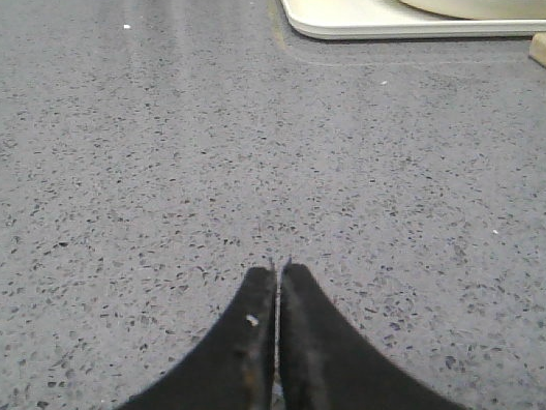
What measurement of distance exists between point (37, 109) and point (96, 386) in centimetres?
19.4

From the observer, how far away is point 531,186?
23.3 centimetres

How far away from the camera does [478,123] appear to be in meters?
0.282

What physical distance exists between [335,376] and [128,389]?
96 millimetres

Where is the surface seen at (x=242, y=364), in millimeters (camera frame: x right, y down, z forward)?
(-5, 24, 78)

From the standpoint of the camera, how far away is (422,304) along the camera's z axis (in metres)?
0.176

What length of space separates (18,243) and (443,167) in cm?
19.0

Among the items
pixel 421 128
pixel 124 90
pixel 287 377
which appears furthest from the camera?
pixel 124 90

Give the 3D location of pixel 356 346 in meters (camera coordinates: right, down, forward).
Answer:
(0.013, 0.023, 0.083)

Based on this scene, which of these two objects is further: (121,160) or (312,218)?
(121,160)

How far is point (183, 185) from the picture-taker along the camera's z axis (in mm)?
230

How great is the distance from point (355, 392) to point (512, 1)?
0.398m

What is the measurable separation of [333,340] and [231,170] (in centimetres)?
16.4

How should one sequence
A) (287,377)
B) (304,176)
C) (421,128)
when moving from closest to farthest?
(287,377), (304,176), (421,128)

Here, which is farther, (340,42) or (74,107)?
(340,42)

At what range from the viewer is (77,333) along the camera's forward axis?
6.50 inches

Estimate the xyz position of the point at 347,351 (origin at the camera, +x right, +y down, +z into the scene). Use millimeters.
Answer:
(12, 23, 81)

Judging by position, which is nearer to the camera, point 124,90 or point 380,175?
point 380,175

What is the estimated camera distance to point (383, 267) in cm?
19.0

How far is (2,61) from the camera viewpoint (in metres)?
0.345

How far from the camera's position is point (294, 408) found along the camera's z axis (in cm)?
9.4

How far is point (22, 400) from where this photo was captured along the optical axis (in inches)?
5.78

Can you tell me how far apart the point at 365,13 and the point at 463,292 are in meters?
0.323
